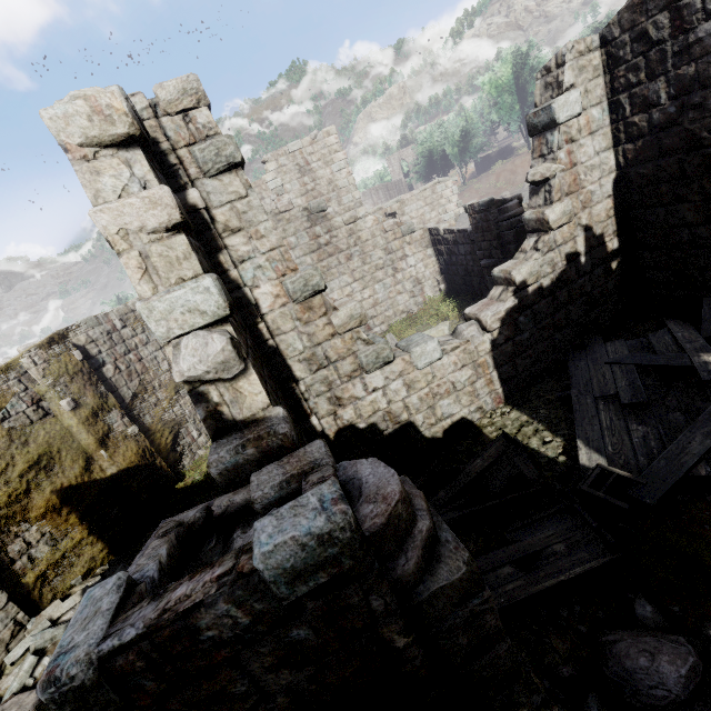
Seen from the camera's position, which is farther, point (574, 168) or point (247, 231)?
point (574, 168)

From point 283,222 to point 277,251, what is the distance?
9.43m

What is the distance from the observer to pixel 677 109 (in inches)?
259

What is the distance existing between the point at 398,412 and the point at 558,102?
7.07 m

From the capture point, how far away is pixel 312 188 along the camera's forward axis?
19.3 m

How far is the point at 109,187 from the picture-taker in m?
3.54

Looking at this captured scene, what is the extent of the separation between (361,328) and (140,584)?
50.1ft

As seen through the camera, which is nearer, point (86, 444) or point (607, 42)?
point (607, 42)

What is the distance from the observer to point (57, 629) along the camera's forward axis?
8.08 m

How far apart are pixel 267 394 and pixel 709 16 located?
904cm

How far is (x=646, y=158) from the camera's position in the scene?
24.2 ft

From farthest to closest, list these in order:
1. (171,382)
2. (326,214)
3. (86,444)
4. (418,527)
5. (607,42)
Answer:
(326,214), (171,382), (86,444), (607,42), (418,527)

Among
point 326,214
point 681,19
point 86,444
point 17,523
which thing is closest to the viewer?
point 681,19

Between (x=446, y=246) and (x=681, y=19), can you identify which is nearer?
(x=681, y=19)

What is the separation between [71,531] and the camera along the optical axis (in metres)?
9.68

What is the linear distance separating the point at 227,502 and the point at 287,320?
4.36 meters

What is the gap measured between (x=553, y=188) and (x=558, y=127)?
46.1 inches

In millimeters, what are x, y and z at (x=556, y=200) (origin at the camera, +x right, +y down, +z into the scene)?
(4334, -3350, 7684)

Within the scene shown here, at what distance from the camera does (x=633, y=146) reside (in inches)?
295

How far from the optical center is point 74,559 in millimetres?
9516

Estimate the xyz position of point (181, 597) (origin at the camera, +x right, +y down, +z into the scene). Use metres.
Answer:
(-0.74, 1.03, 1.51)

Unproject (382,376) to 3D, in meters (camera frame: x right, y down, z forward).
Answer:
(0.56, 0.43, 7.37)

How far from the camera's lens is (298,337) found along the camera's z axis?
22.0 ft
